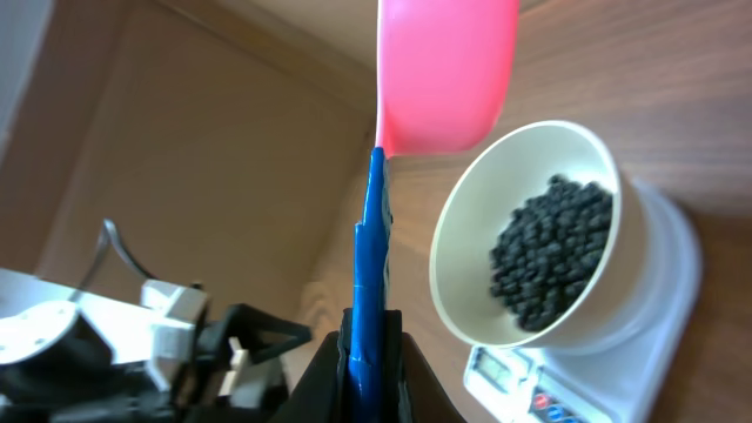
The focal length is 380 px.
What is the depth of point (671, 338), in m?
0.234
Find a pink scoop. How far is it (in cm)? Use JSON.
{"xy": [444, 37], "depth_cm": 10.6}
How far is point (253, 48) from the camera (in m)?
0.895
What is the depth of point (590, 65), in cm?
39.4
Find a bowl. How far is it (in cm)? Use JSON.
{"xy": [552, 147], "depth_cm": 29.0}
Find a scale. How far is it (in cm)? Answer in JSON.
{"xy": [589, 383], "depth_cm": 26.0}
